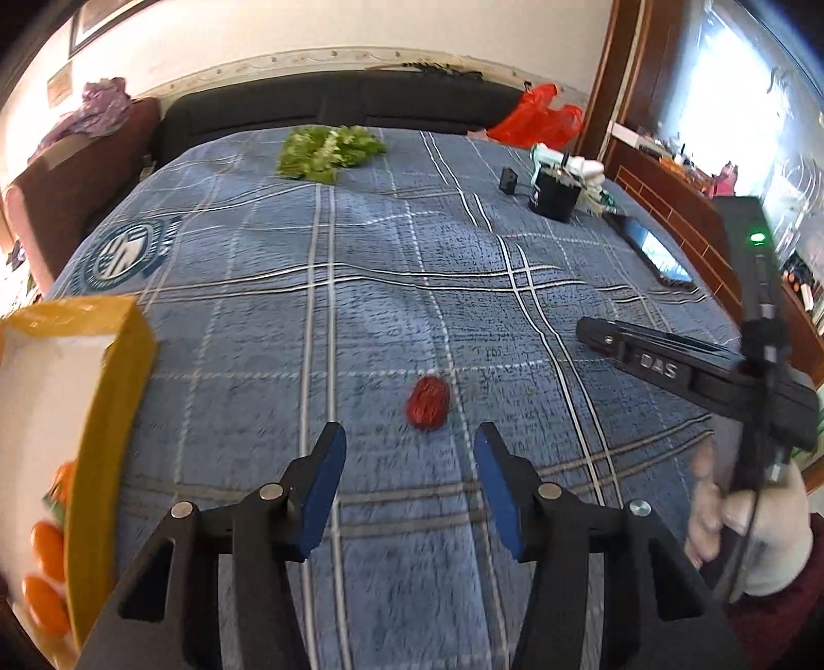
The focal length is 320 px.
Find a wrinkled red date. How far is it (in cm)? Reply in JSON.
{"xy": [427, 405], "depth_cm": 15.2}
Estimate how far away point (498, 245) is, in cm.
24.3
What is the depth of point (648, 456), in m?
0.16
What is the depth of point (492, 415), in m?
0.17
